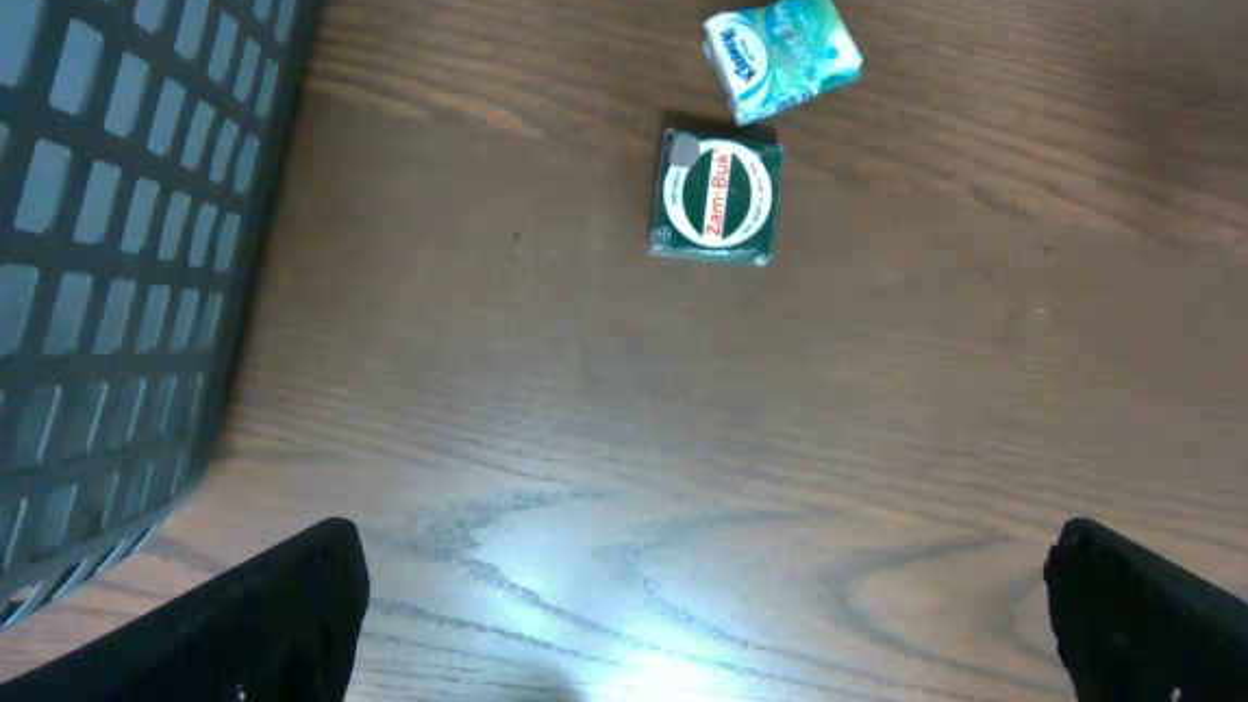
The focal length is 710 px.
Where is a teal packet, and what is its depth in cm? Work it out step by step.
Position in the image: (779, 48)
Edges: (719, 75), (844, 25)
Span in pixels = √((844 − 719)² + (75 − 25)²) = 135 px
True span ≈ 7.0 cm
Distance from the camera = focal length × true span / span in pixels = 710 × 7.0 / 135 = 36.8 cm
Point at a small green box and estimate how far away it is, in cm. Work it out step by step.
Position in the image: (722, 170)
Edges: (710, 258), (724, 135)
Span in pixels = √((724 − 710)² + (258 − 135)²) = 124 px
True span ≈ 6.4 cm
Distance from the camera = focal length × true span / span in pixels = 710 × 6.4 / 124 = 36.6 cm
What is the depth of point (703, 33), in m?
0.392
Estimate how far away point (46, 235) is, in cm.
20.3
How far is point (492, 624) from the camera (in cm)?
36.0
